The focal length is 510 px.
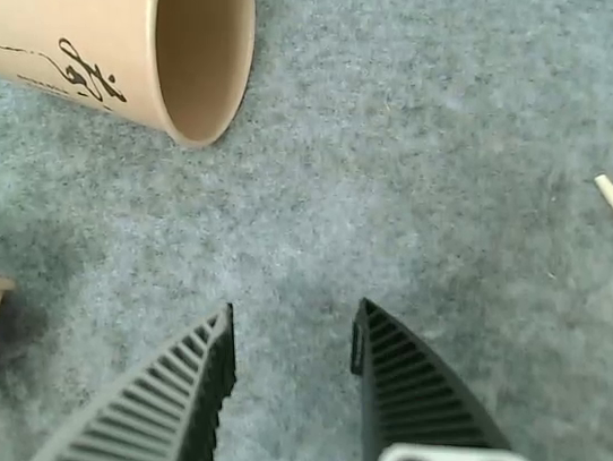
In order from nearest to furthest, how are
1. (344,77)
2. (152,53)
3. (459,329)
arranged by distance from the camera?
(152,53)
(459,329)
(344,77)

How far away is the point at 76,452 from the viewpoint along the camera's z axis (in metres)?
0.082

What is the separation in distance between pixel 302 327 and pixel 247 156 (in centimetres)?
6.9

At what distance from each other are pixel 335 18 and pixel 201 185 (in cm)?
9.2

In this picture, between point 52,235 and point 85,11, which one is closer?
point 85,11

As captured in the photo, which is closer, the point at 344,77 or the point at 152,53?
the point at 152,53

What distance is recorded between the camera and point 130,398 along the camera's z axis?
9.5cm

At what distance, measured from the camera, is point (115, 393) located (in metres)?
0.096

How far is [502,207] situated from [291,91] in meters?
0.093

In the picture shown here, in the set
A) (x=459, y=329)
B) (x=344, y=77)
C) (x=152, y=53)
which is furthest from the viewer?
(x=344, y=77)

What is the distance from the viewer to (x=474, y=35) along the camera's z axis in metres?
0.213

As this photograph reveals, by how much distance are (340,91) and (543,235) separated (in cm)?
9.3

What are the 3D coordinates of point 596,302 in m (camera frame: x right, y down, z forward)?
(0.097, 0.024, 0.176)

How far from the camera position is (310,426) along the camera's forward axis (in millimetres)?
164

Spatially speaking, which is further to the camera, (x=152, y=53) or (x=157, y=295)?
(x=157, y=295)

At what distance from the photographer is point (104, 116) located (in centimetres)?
20.4

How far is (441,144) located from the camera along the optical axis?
197 mm

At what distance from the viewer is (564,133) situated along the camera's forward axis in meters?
0.198

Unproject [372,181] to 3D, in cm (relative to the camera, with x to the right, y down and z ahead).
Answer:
(2.5, -1.8, 19.3)

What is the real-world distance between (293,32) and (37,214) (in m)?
0.126

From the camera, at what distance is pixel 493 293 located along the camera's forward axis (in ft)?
0.583

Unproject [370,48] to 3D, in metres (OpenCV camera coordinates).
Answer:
(0.026, -0.075, 0.213)

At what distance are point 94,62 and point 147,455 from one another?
0.120 m
